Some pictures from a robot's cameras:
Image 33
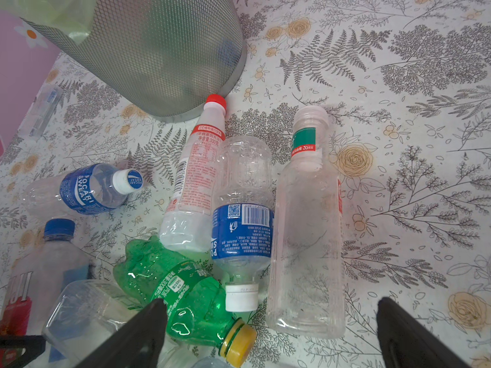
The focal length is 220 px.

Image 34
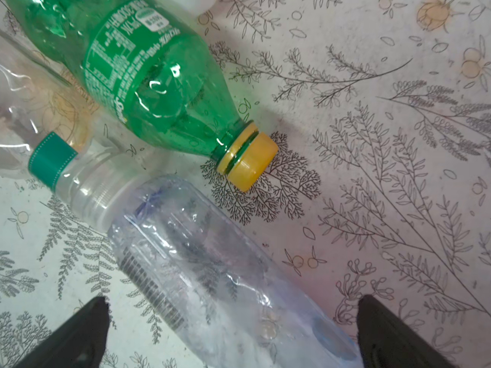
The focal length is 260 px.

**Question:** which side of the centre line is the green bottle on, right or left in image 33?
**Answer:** Left

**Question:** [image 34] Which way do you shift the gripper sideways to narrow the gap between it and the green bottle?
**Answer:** Left

